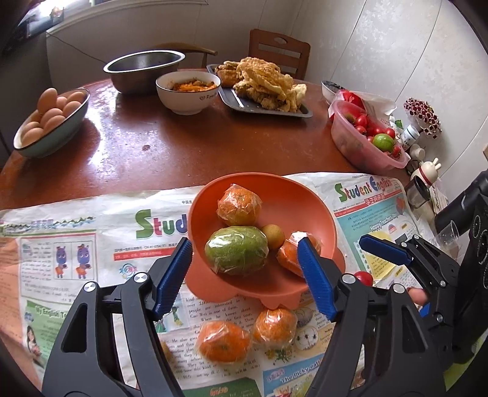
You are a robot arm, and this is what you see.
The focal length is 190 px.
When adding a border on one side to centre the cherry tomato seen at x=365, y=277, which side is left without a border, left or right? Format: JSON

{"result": "left"}

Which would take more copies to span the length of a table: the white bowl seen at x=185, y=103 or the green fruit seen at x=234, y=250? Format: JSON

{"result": "the green fruit"}

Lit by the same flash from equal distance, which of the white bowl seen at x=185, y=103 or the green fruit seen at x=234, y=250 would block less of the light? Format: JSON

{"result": "the green fruit"}

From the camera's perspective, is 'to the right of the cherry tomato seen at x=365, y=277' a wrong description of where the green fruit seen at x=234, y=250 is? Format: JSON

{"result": "yes"}

